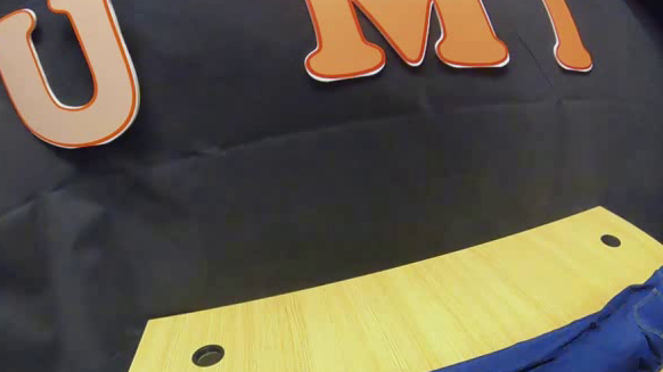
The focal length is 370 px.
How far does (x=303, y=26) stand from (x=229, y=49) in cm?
10.7

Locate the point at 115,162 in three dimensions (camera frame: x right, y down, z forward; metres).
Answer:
(-0.315, -0.052, 0.477)

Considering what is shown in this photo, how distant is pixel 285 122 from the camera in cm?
51.3

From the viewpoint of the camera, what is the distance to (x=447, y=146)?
57.8 cm

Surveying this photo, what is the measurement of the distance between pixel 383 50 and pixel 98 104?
41.1 cm

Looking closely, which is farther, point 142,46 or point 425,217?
point 425,217

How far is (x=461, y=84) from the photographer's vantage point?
53.1cm

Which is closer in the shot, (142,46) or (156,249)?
(142,46)

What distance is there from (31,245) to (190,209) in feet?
0.969

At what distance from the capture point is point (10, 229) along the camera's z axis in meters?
0.424

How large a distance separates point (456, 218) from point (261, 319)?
0.410m

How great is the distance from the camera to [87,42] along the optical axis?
0.389 metres

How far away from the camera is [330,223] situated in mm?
602

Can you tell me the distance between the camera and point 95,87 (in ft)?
1.381

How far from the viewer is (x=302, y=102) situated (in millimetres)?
505

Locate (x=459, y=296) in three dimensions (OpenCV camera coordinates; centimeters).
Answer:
(23.5, 19.3, 58.3)

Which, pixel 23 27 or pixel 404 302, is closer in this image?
pixel 23 27

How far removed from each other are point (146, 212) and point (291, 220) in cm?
23.5

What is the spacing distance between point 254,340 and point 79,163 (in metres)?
0.433

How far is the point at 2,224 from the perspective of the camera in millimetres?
415

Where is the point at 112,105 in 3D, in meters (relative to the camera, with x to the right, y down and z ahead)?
(-0.290, -0.144, 0.436)
